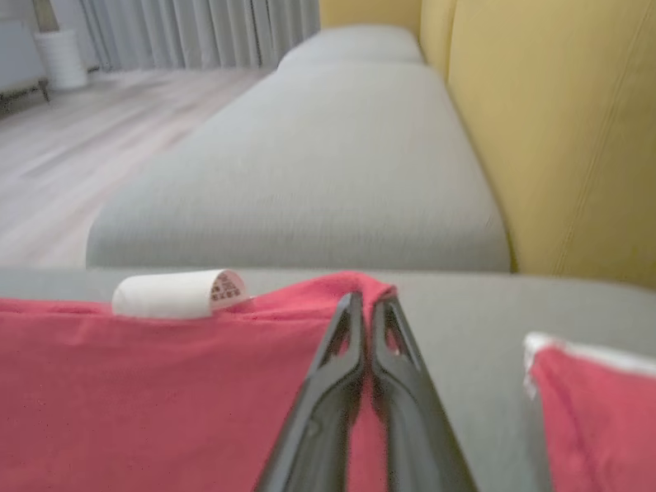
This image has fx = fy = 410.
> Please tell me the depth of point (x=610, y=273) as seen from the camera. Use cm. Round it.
40 cm or so.
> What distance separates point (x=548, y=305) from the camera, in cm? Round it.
Close to 31 cm.
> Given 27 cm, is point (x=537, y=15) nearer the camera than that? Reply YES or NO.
NO
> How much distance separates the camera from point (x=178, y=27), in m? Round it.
3.39 m or so.
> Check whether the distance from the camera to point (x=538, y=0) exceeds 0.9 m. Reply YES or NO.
NO
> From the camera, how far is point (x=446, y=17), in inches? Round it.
Estimated at 53 in.
